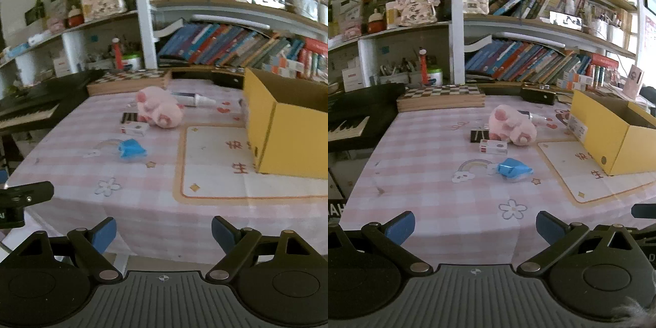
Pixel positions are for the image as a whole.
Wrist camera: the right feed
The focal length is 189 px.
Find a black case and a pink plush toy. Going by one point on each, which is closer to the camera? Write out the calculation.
Black case: pixel (537, 95), depth ≈ 62.6 cm
Pink plush toy: pixel (512, 125), depth ≈ 36.5 cm
Compare the depths: 36.5 < 62.6
Answer: pink plush toy
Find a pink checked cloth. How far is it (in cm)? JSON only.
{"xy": [431, 176], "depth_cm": 31.9}
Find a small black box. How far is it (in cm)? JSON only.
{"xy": [479, 135], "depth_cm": 40.6}
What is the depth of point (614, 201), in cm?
26.4
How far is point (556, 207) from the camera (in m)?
0.263
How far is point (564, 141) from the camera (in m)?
0.421
